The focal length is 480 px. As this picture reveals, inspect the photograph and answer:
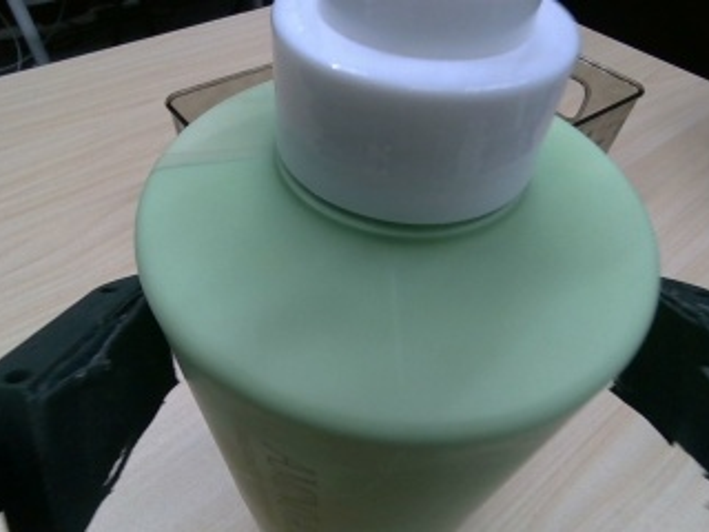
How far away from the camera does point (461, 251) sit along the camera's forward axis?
0.06 meters

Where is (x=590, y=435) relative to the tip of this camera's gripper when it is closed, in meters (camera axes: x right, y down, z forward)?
(0.109, 0.077, 0.126)

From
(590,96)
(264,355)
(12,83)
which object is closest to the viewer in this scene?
(264,355)

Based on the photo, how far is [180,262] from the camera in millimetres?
61

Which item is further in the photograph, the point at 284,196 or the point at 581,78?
the point at 581,78

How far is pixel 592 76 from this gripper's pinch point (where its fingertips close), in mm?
298

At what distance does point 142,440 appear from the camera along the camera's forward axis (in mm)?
227

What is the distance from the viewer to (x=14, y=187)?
335 mm

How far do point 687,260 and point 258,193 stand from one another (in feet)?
1.13

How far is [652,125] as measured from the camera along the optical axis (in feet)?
1.38

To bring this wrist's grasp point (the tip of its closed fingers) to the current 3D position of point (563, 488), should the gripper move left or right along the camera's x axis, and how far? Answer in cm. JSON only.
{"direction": "right", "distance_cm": 8.9}

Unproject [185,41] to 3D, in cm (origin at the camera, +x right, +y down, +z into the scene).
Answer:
(-17.3, -22.9, 48.6)

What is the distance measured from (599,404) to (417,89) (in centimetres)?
25.3

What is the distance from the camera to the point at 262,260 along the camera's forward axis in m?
0.06

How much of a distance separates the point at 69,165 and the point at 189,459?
9.81 inches

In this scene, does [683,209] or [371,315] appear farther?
[683,209]

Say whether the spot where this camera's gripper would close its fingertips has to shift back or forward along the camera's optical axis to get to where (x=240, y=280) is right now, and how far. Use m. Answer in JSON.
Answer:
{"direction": "back", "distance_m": 0.055}

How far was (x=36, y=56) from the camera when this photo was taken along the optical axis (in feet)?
5.08

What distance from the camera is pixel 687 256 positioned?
0.32 meters

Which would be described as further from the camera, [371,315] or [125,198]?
[125,198]

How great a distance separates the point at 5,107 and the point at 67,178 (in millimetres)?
122

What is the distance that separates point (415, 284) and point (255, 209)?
2.4 cm

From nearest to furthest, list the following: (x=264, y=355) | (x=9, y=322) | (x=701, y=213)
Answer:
1. (x=264, y=355)
2. (x=9, y=322)
3. (x=701, y=213)

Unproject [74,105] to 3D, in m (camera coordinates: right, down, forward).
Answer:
(-0.238, -0.136, 0.403)

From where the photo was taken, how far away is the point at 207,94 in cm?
29.0

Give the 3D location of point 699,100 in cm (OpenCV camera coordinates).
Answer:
(32.4, -15.6, 45.2)
